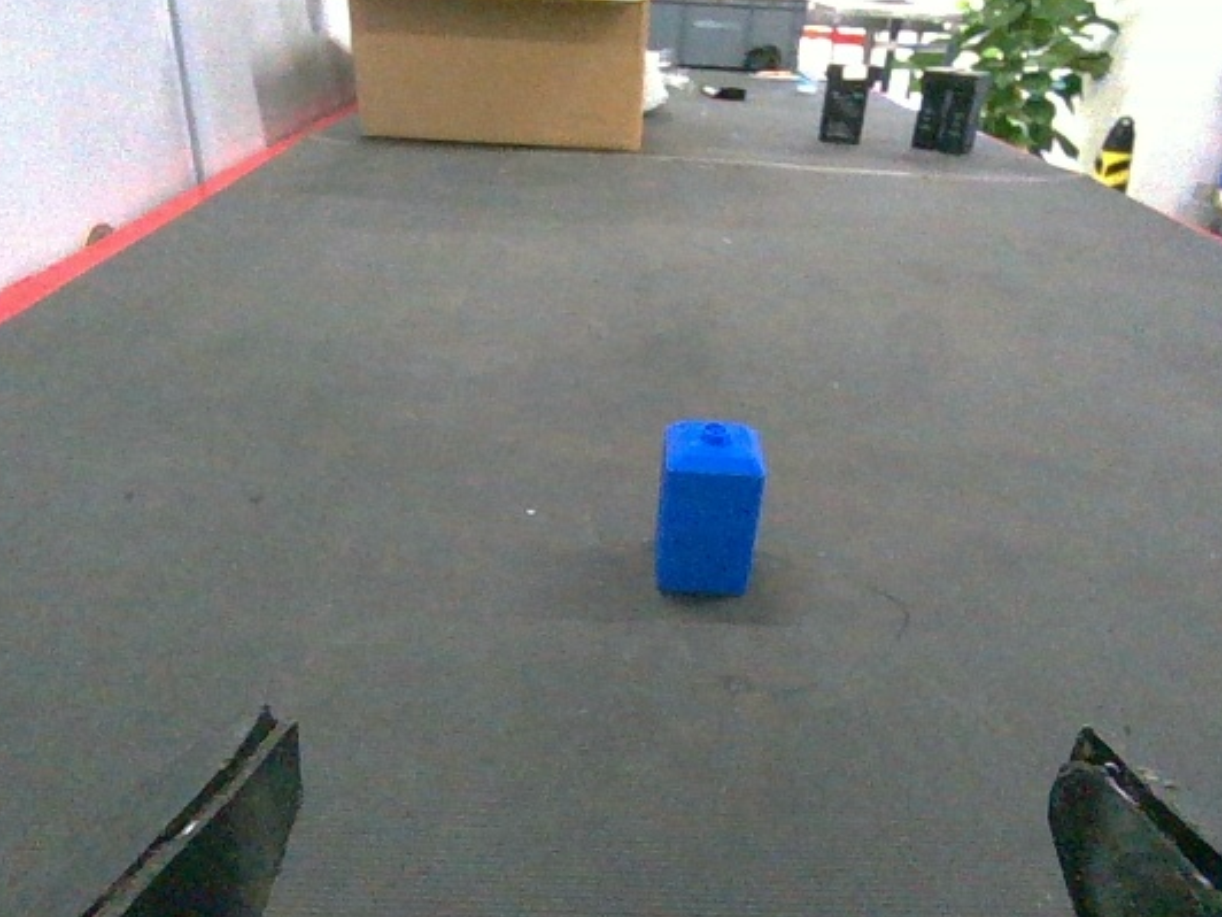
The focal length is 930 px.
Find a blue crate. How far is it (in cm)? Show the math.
Pixel: (713, 474)
Edge pixels: (704, 593), (718, 421)
Size in pixels = √((718 − 704)² + (593 − 421)²) = 173 px
Actual size ≈ 8.3 cm
Distance = focal length × actual size / size in pixels = 930 × 8.3 / 173 = 44.6 cm
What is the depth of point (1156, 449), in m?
0.623
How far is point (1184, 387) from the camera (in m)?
0.726
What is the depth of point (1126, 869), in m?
0.090
